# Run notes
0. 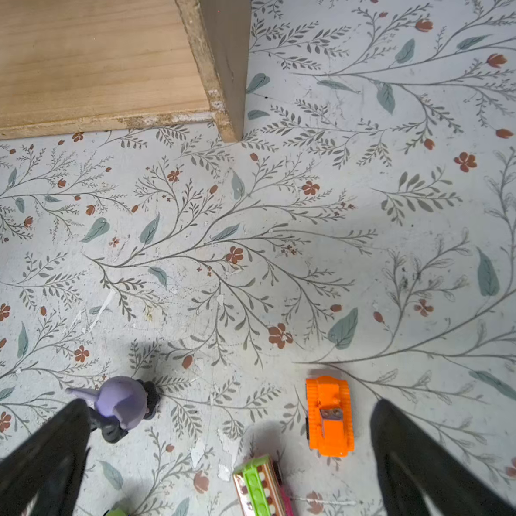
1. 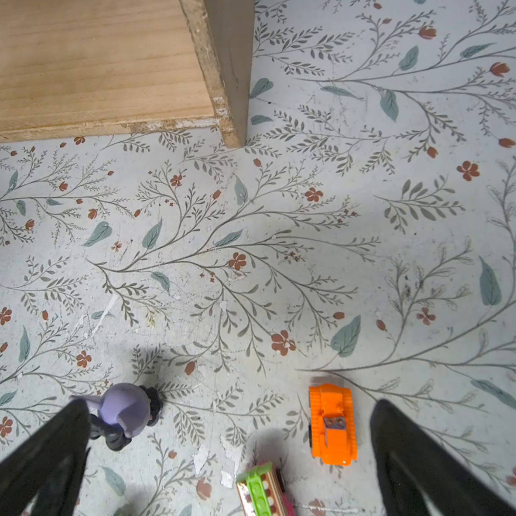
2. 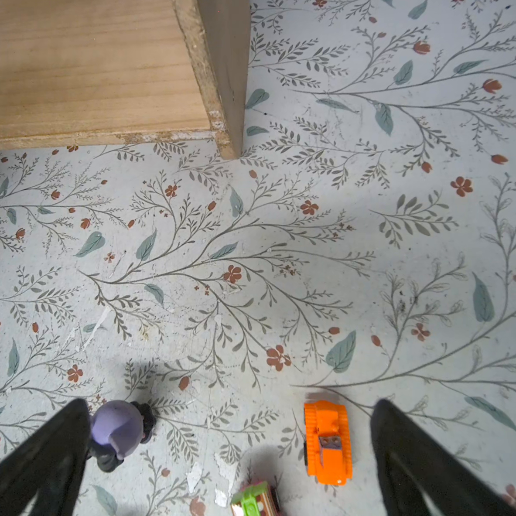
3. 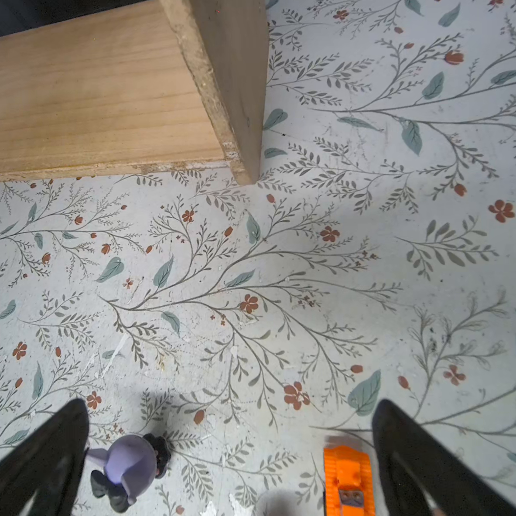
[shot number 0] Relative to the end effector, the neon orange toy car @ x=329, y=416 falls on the right.
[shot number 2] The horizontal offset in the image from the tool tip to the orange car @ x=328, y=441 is 6.4 cm right.
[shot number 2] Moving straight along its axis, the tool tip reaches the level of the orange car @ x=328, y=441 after 5.4 cm.
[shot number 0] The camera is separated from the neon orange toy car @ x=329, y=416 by 18.6 cm.
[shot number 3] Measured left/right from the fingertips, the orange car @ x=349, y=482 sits 7.5 cm right.
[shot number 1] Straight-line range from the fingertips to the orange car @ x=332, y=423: 12.8 cm.
